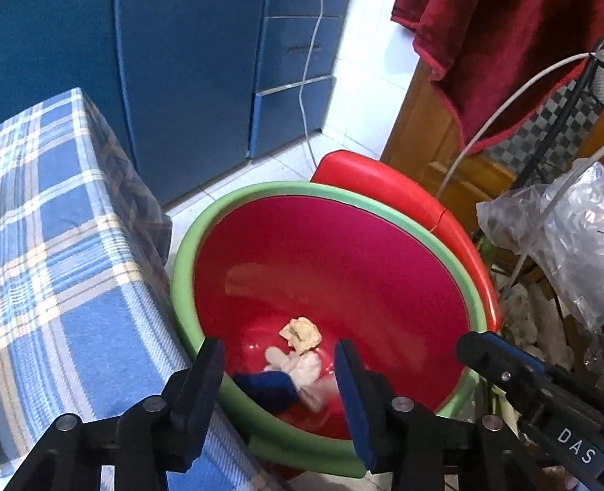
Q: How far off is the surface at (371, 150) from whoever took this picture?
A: 115.5 centimeters
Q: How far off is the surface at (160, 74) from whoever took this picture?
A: 52.8 centimeters
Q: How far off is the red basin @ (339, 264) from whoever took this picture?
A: 35.6 centimeters
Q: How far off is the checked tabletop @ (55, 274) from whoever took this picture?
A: 12.0 centimeters
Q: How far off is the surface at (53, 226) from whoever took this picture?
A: 13.5 centimeters
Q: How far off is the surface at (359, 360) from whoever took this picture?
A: 10.0 centimeters
